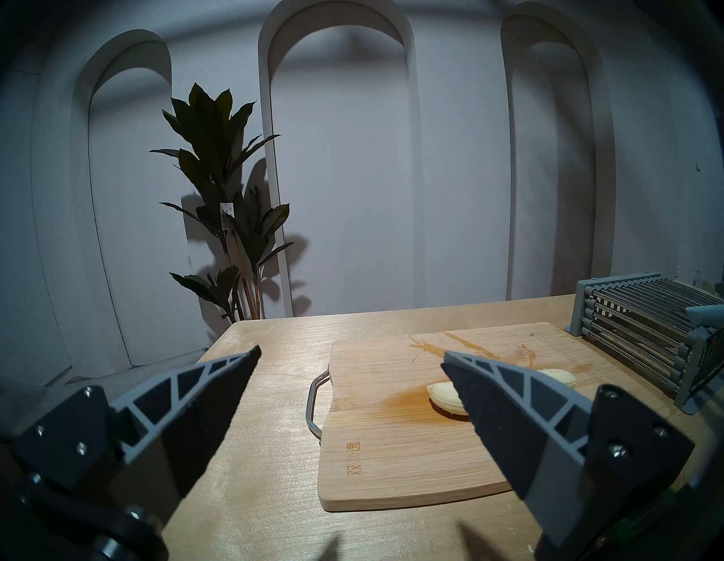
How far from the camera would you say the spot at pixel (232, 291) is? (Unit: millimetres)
1342
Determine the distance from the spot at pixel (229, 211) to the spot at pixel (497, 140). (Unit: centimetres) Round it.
142
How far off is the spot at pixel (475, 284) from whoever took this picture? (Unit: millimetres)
1552
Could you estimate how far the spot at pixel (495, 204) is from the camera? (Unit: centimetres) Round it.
145
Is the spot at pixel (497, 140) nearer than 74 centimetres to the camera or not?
no
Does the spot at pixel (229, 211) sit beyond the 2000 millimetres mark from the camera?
no
